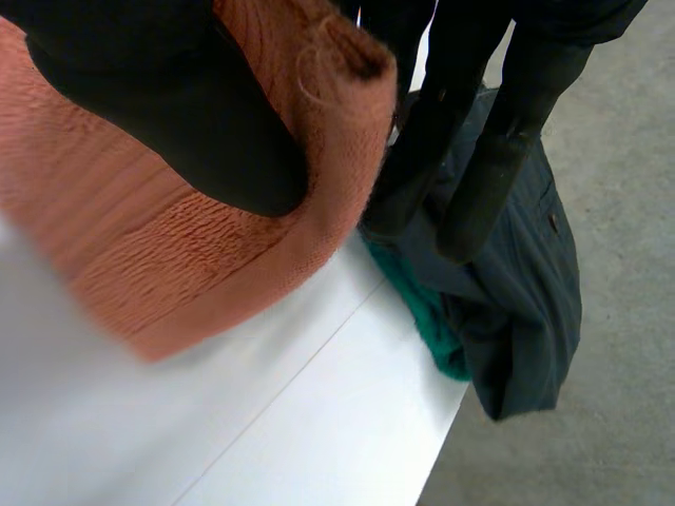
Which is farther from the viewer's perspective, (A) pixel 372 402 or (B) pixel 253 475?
(A) pixel 372 402

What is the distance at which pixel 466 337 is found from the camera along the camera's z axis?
27.9 centimetres

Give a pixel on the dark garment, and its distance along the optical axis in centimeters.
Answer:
[516,285], 24.1 centimeters

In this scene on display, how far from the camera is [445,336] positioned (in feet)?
1.04

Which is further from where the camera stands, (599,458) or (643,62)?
(599,458)

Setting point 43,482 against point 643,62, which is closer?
point 43,482

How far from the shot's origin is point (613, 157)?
0.58 meters

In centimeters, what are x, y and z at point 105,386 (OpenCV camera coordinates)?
(-9.7, 5.8, 17.6)

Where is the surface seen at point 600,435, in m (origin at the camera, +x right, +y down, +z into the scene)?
(0.508, 0.355, 0.782)

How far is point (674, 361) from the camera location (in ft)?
2.15

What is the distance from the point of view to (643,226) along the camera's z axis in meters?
0.60

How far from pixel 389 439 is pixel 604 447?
0.74 m

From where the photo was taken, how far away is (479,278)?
0.25 m

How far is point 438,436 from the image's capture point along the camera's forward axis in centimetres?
31.2

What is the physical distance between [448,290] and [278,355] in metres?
0.11

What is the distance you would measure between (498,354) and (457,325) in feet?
0.11

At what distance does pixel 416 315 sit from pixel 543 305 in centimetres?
9.8

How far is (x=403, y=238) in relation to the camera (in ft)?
0.85
